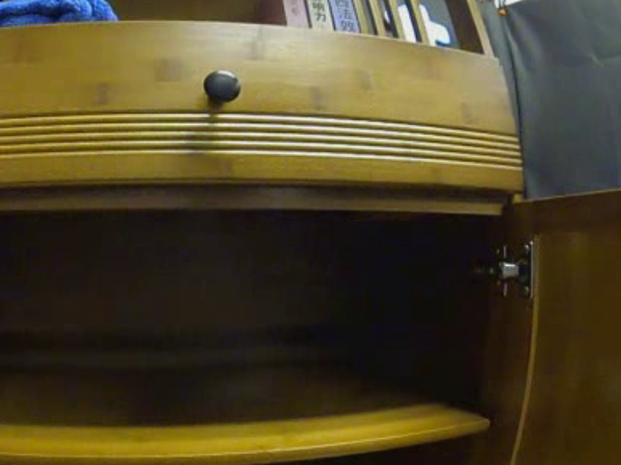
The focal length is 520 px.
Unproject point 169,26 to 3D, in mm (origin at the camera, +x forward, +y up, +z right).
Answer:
(373, 190, -100)

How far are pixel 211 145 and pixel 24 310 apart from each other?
476 mm

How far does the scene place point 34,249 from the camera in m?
0.660

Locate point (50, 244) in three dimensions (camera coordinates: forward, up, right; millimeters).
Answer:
(670, -17, -371)

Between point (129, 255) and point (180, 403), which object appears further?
point (129, 255)

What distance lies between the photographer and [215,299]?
0.742 meters

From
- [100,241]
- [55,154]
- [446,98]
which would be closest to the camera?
[55,154]

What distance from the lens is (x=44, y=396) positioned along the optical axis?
0.489 metres

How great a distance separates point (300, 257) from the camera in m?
0.792

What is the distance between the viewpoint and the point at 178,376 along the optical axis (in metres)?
0.631

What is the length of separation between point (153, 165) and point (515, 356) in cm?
36.8

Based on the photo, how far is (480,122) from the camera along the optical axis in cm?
45.9

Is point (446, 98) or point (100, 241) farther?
point (100, 241)

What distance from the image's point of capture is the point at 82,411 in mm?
452

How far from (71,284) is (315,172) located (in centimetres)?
46.4

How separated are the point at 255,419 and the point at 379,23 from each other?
25.64 inches

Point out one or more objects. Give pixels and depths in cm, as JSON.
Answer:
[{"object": "wooden shoe cabinet", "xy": [194, 116], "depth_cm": 37.1}, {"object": "blue cloth", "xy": [16, 13], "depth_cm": 37.9}, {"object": "bare shelf", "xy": [194, 428], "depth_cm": 42.8}]

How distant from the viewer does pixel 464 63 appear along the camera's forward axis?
46.4 cm
